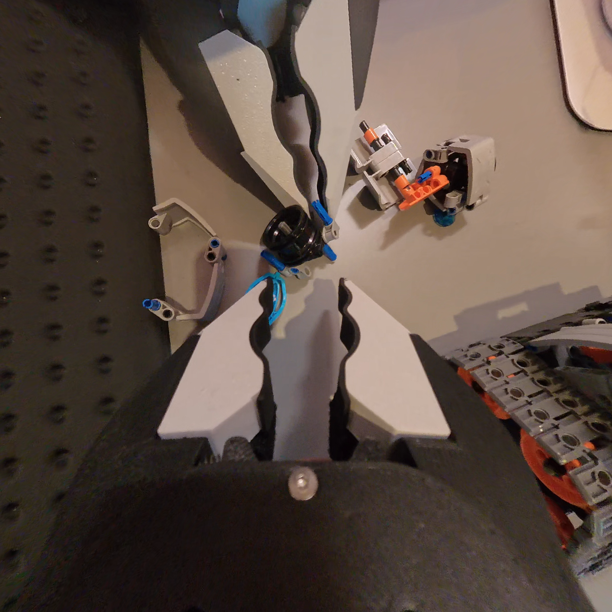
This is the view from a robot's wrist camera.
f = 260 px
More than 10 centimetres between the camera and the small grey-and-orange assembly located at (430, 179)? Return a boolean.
True

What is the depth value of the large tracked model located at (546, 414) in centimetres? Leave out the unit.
11.7

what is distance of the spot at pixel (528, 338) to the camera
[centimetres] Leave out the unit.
15.1

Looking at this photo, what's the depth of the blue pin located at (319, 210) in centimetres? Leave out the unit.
15.4

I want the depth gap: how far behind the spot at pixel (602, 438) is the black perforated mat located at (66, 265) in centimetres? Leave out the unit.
3.4

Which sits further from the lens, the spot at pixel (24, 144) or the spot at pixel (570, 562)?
spot at pixel (24, 144)

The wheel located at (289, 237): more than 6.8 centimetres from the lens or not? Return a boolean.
True

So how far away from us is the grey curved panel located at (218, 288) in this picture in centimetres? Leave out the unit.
15.5

